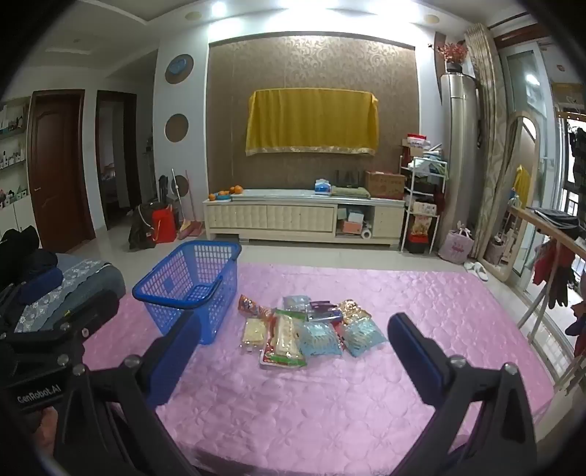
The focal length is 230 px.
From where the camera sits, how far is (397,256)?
5.624ft

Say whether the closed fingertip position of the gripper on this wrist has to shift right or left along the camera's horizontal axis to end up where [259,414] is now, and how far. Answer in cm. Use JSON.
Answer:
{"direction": "left", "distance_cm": 5.4}

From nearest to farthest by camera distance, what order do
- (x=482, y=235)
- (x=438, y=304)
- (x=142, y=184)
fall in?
(x=438, y=304) < (x=482, y=235) < (x=142, y=184)

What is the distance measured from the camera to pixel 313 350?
1.228 feet

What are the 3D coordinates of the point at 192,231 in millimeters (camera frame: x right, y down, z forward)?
(-1049, -188, 2139)

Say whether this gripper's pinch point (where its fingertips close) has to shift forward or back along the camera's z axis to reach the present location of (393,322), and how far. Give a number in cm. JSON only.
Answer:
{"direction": "back", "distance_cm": 3.1}

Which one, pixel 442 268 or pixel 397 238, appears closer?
pixel 442 268

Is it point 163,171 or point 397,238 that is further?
point 163,171

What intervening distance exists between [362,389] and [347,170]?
1.921 metres

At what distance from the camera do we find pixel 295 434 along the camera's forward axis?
245 millimetres

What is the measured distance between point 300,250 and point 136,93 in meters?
3.599

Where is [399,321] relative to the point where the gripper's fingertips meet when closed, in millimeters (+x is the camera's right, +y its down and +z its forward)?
(49, -2, -35)

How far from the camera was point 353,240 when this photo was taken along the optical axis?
5.990 feet

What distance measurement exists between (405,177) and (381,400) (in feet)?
5.798

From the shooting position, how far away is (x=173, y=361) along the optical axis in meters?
0.075

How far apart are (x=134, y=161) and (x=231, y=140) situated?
2153mm

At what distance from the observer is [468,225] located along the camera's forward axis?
5.212 feet

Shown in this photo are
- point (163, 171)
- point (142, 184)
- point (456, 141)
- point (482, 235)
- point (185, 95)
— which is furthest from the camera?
point (142, 184)

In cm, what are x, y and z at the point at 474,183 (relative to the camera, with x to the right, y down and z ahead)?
(159.4, -57.9, 142.7)

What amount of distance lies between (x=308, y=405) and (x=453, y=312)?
448 millimetres

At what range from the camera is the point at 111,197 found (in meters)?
3.112

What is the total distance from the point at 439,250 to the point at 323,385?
1.849m

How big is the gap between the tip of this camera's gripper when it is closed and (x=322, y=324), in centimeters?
31.1

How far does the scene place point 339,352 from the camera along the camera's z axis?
38.9 cm

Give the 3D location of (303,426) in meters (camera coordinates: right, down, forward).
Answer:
(0.015, 0.264, 0.257)

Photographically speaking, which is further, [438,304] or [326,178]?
[326,178]

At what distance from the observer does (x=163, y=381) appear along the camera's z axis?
0.214ft
